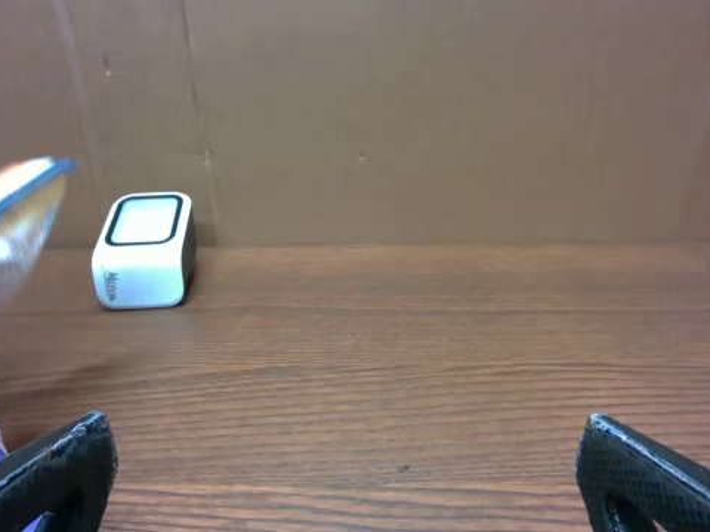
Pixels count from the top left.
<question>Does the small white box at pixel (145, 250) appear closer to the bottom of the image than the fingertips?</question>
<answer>no</answer>
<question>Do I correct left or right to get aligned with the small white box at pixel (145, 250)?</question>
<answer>left</answer>
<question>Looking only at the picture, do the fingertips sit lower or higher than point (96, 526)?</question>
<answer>higher</answer>
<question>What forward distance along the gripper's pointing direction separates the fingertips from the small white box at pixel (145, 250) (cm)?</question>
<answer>37.3</answer>
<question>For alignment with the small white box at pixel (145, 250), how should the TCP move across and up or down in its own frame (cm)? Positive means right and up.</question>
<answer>-20.2, -11.7</answer>
